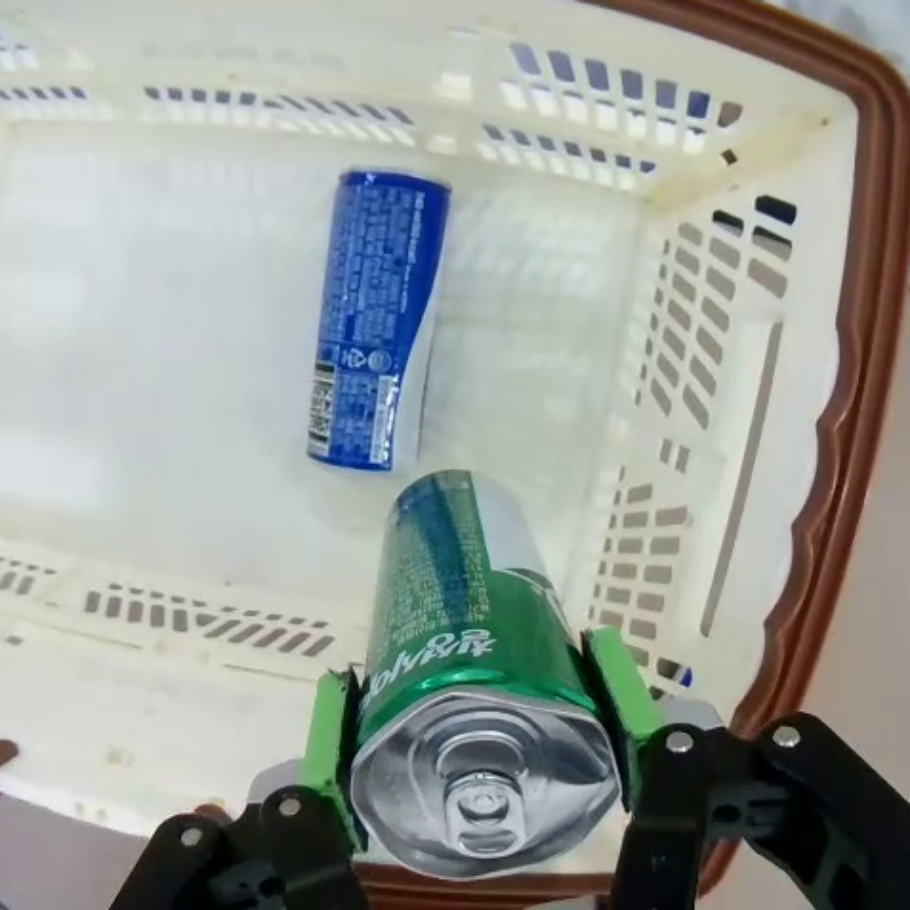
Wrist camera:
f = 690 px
Question: Which of the green can located at (477, 662) and the blue can located at (378, 315) is at the greater distance from the camera?
Answer: the blue can

